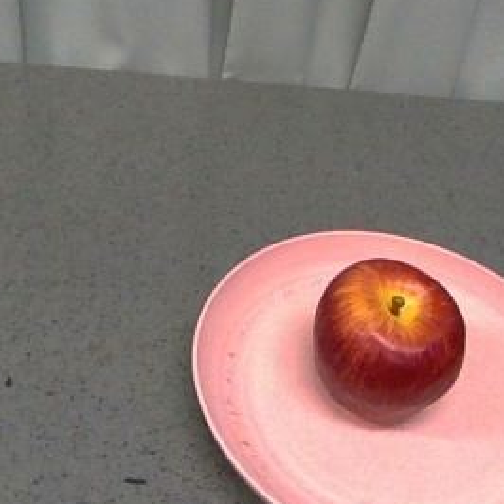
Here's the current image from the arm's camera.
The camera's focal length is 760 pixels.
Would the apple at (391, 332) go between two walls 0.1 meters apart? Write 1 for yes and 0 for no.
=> 1
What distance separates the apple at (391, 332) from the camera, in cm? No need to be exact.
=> roughly 38 centimeters
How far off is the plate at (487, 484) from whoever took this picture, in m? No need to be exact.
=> roughly 0.39 meters
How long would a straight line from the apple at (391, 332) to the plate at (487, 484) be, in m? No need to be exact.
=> roughly 0.10 meters
